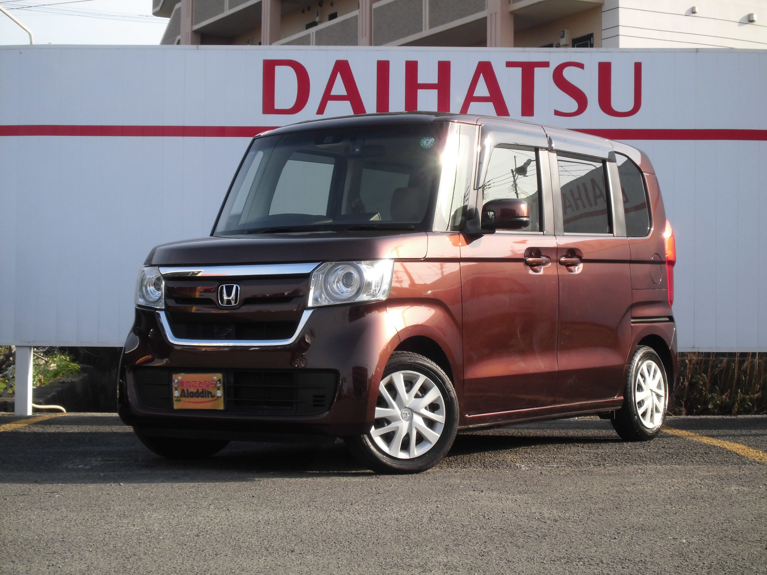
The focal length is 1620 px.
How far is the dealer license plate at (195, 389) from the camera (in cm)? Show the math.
Opposite edges: (173, 391), (222, 391)
True size ≈ 22.7 cm
Apparent size = 222 − 173 = 49 px
Distance from the camera = focal length × true size ÷ apparent size = 1620 × 22.7 ÷ 49 = 750.5 cm
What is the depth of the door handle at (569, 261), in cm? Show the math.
Opposite edges: (558, 261), (581, 261)
True size ≈ 12.3 cm
Apparent size = 581 − 558 = 23 px
Distance from the camera = focal length × true size ÷ apparent size = 1620 × 12.3 ÷ 23 = 866.3 cm
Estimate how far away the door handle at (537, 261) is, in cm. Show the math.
Opposite edges: (524, 262), (551, 261)
True size ≈ 13.5 cm
Apparent size = √((551 − 524)² + (262 − 261)²) = 27 px
Distance from the camera = focal length × true size ÷ apparent size = 1620 × 13.5 ÷ 27 = 810.0 cm
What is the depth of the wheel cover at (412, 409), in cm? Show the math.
Opposite edges: (407, 370), (407, 459)
True size ≈ 40.1 cm
Apparent size = 459 − 370 = 89 px
Distance from the camera = focal length × true size ÷ apparent size = 1620 × 40.1 ÷ 89 = 729.9 cm
